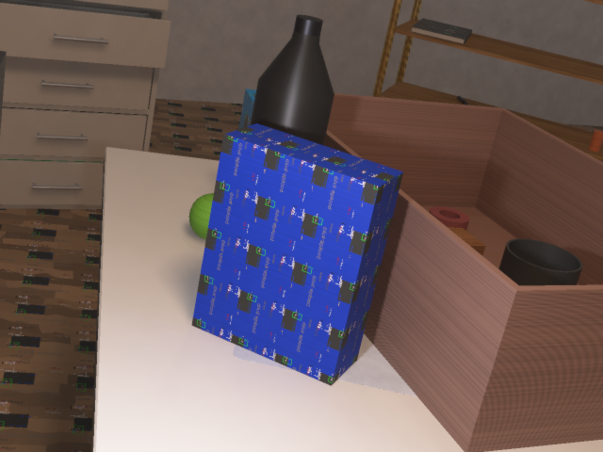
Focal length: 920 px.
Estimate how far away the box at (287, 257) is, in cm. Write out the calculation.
Real span ≈ 22.2 cm
Endpoints: (263, 356), (316, 143)
Apparent span = √((316 − 263)² + (356 − 143)²) = 219 px
Distance = focal length × real span ÷ apparent span = 920 × 22.2 ÷ 219 = 93.3 cm
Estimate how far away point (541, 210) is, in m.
1.355
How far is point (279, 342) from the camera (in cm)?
92.6
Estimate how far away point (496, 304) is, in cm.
81.2
